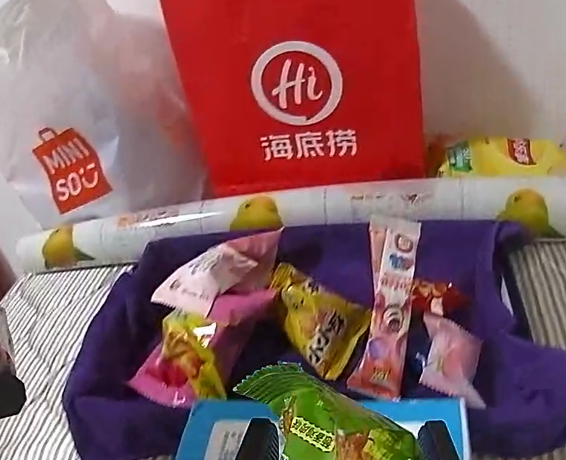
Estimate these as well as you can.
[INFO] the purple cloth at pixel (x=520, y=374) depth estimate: 250 millimetres.
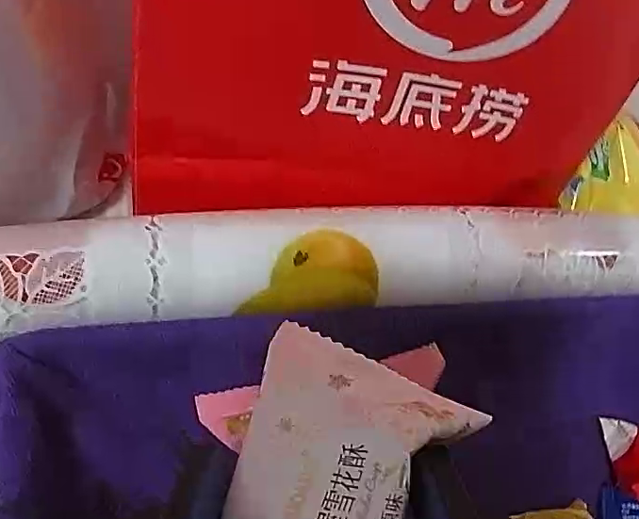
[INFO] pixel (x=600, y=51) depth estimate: 218 millimetres.
